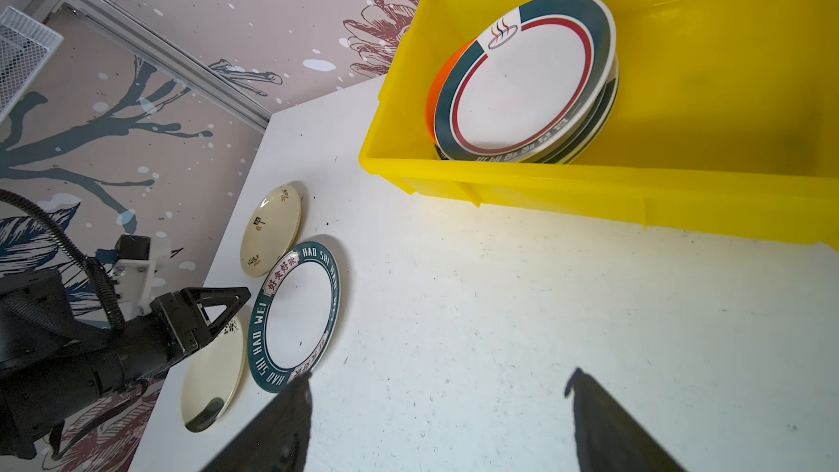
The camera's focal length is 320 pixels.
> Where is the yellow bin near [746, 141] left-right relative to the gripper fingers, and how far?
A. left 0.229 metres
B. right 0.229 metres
B.
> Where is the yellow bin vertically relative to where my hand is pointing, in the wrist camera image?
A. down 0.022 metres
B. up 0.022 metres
B.
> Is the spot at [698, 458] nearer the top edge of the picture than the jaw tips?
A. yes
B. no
B.
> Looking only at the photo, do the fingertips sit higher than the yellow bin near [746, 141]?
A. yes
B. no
B.
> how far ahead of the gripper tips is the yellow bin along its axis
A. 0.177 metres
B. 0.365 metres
A.
